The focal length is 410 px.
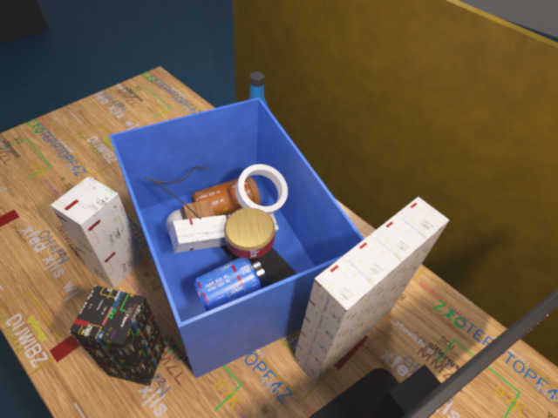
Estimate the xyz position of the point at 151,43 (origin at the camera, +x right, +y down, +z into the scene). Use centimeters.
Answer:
(-82.8, -107.1, 265.4)

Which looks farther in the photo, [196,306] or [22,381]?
[22,381]

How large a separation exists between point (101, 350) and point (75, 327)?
57mm

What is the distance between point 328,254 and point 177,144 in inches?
14.60

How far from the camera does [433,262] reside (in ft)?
4.25

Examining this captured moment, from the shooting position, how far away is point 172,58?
2.56 meters

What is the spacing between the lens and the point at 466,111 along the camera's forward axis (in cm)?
94.6

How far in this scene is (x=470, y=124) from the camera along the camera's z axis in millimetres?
957

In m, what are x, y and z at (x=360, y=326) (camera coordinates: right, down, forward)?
(0.127, 0.182, 0.637)

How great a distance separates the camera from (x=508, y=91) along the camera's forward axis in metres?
0.85

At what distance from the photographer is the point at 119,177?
0.97m

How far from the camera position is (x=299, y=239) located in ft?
2.88

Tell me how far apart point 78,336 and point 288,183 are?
18.17 inches

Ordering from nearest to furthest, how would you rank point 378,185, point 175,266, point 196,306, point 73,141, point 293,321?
1. point 293,321
2. point 196,306
3. point 175,266
4. point 73,141
5. point 378,185

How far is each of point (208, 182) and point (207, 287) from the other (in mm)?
356

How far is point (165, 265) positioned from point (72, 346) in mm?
213

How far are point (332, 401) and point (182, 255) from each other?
1.312ft

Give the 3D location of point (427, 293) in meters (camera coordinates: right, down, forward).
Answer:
(0.300, 0.170, 0.828)

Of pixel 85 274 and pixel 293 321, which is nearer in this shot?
pixel 293 321

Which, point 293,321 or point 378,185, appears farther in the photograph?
point 378,185

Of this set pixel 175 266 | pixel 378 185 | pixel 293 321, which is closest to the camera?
pixel 293 321

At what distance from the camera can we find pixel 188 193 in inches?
37.23

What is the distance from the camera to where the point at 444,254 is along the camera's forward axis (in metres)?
1.24
